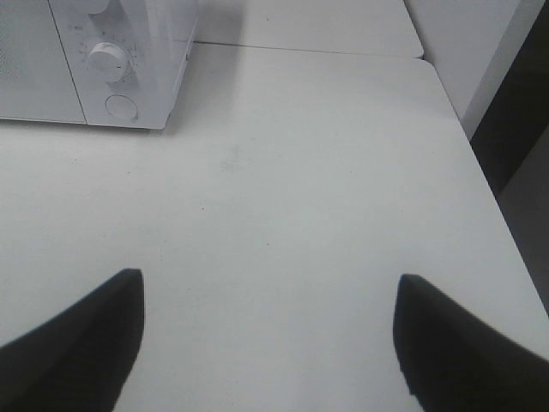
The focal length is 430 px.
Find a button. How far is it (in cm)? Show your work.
Position in the image: (121, 106)
Opposite edges: (106, 108), (137, 108)
Apparent span = 137 - 106 = 31 px
Physical span ~ 3.6 cm
Distance = focal length * physical span / apparent span = 430 * 3.6 / 31 = 49.9 cm
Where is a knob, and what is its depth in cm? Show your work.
Position in the image: (107, 59)
Opposite edges: (98, 73), (120, 48)
Apparent span = sqrt((120 - 98)**2 + (73 - 48)**2) = 33 px
Physical span ~ 3.5 cm
Distance = focal length * physical span / apparent span = 430 * 3.5 / 33 = 45.6 cm
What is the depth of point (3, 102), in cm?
49.8
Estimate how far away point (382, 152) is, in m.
0.54
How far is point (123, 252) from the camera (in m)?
0.42
